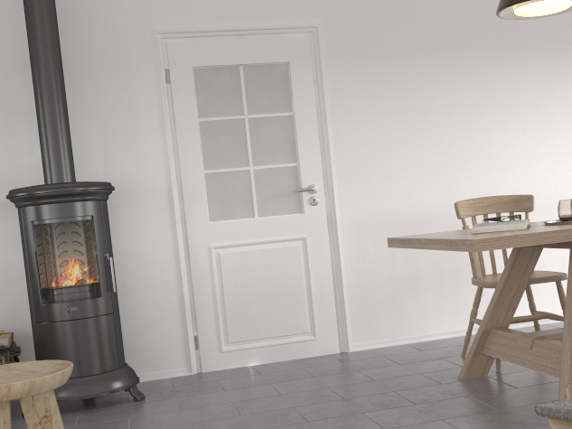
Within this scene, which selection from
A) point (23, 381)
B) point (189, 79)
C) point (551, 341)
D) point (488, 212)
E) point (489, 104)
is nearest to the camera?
point (23, 381)

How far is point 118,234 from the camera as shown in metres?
4.80

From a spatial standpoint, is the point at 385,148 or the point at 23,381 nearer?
the point at 23,381

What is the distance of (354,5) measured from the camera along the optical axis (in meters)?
5.13

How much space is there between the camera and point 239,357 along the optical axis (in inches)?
194

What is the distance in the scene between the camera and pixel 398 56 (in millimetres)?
5176

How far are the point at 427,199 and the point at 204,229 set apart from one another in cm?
146

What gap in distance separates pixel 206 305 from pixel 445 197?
5.57ft

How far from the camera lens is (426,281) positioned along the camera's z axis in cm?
518

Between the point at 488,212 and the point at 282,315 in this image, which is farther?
the point at 282,315

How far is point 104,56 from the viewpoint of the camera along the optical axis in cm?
481

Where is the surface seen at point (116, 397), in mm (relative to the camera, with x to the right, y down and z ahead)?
(-934, 1010, 4403)

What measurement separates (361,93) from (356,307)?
136 centimetres

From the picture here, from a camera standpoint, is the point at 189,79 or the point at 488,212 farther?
the point at 189,79

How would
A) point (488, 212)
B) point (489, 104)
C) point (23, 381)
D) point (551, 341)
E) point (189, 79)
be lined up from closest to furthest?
point (23, 381)
point (551, 341)
point (488, 212)
point (189, 79)
point (489, 104)

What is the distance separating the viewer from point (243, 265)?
4948mm

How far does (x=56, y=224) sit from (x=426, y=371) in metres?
2.08

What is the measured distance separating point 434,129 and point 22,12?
2.59 meters

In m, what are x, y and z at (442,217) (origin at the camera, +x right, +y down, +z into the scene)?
(1.02, 0.02, 5.21)

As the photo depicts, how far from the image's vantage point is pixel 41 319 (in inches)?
165

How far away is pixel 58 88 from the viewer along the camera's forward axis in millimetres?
4332

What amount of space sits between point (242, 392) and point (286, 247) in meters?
1.11

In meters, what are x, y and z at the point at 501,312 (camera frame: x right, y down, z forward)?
(1.05, 0.48, 3.87)
